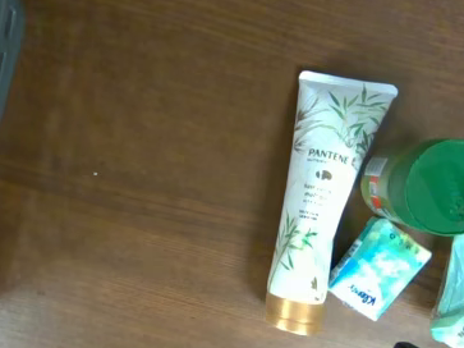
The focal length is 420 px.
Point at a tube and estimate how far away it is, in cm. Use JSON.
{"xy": [344, 105], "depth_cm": 32.8}
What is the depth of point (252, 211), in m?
0.371
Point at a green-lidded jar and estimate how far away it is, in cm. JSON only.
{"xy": [430, 183], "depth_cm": 27.8}
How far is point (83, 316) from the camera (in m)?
0.393
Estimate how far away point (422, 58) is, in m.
0.346
